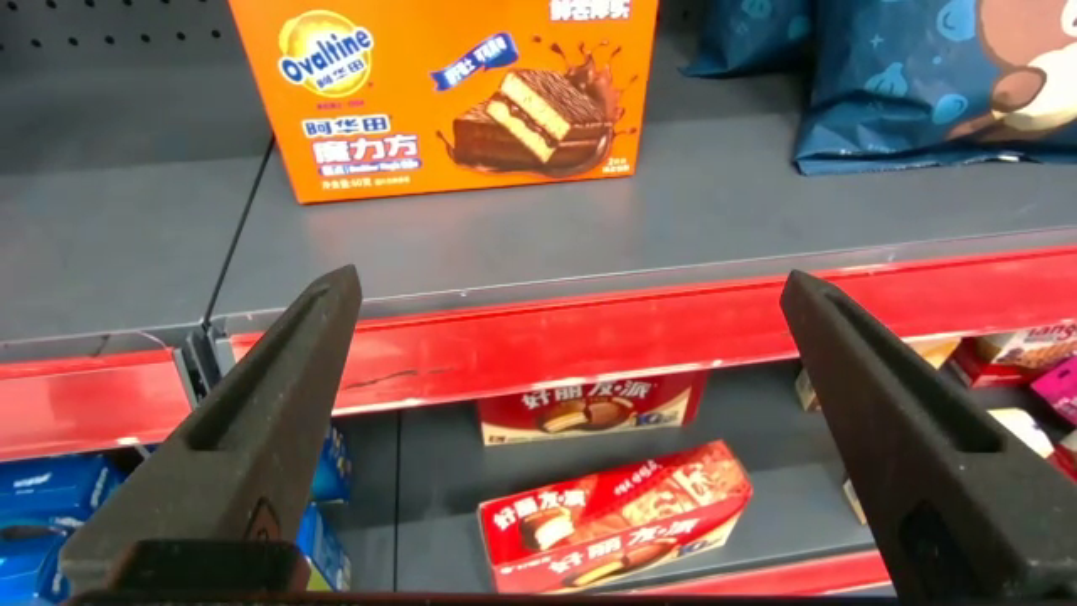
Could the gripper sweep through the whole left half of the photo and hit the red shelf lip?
yes
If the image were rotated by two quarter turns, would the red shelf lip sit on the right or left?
right
